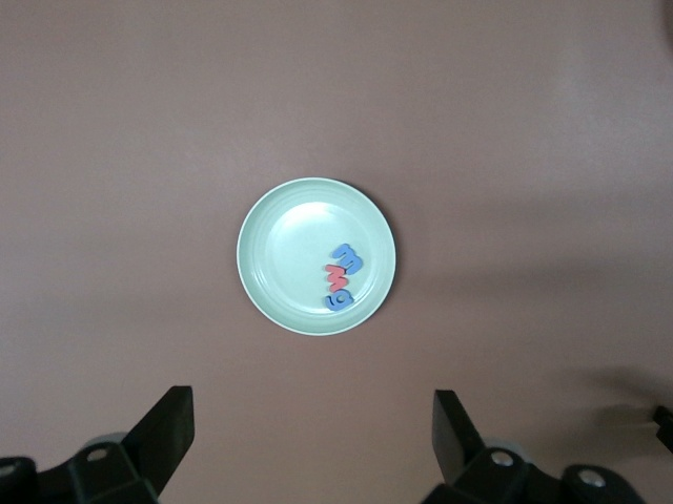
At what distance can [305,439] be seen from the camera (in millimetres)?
579

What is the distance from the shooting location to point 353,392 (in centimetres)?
55.8

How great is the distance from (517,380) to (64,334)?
25.31 inches

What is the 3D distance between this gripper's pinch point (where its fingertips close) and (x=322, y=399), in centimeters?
42.4

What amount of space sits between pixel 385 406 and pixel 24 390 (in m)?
0.549

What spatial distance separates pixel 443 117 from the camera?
0.485m

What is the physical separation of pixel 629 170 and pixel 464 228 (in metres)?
0.198

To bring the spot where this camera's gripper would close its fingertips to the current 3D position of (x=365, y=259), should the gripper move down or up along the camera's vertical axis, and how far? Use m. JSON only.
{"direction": "up", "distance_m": 0.058}

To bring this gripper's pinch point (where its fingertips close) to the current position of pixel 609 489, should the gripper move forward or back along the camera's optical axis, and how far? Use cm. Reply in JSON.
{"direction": "back", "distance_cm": 7.1}

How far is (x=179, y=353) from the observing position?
579mm

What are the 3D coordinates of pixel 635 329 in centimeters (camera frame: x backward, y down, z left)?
(-50.1, 9.0, -36.7)

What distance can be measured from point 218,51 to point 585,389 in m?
0.632

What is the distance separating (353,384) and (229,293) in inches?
8.27

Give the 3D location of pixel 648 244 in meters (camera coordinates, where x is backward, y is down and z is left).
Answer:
(-0.482, -0.015, -0.368)

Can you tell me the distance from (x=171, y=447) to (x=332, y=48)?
474 millimetres

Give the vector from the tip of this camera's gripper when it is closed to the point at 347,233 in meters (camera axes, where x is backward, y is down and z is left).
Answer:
(-0.352, -0.091, -0.020)

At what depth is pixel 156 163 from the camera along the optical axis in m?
0.535

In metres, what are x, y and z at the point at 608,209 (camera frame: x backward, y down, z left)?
(-0.481, -0.056, -0.320)

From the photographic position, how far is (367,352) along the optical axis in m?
0.546

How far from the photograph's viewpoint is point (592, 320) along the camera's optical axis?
50.5 cm

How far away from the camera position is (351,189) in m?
0.485

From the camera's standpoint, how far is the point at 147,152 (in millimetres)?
534

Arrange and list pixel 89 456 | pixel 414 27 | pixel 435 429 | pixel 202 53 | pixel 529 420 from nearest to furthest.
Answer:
pixel 89 456
pixel 435 429
pixel 414 27
pixel 202 53
pixel 529 420

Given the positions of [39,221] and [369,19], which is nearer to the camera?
[369,19]

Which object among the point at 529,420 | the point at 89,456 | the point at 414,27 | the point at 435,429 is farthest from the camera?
the point at 529,420

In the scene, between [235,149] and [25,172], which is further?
[25,172]

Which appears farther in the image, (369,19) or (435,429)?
(369,19)
